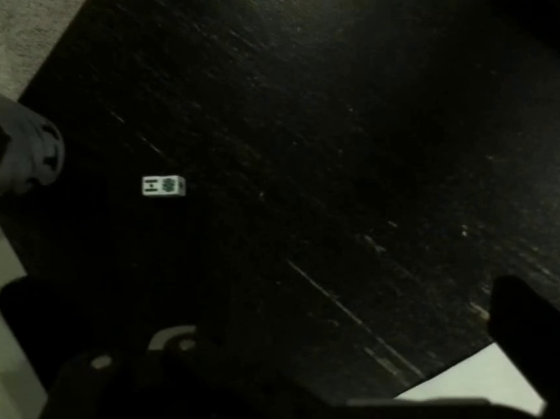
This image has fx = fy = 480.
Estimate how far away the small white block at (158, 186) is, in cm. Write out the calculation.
Real span ≈ 3.8 cm
Edges: (141, 187), (185, 185)
Apparent span = √((185 − 141)² + (187 − 185)²) = 44 px
Depth = focal length × real span ÷ apparent span = 480 × 3.8 ÷ 44 = 41.5 cm
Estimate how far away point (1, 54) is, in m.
1.01
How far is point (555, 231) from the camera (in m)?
0.33
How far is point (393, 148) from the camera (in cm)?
36.6
